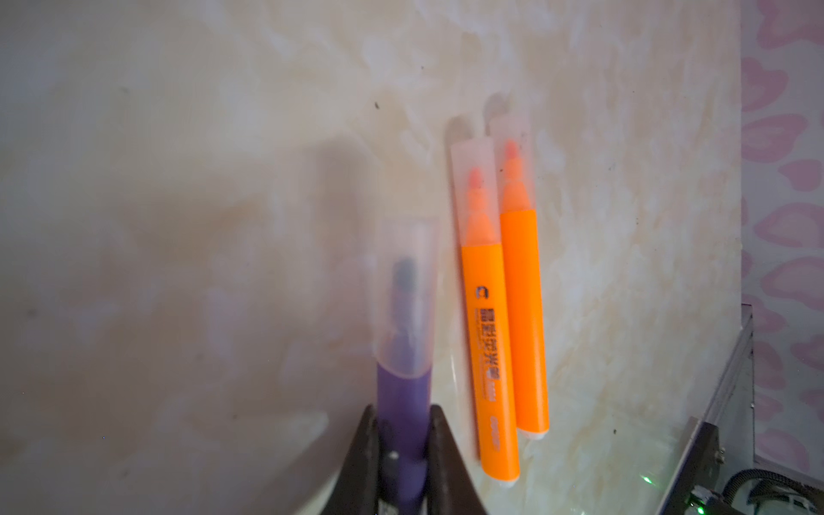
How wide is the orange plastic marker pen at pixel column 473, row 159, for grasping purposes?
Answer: 1.5 cm
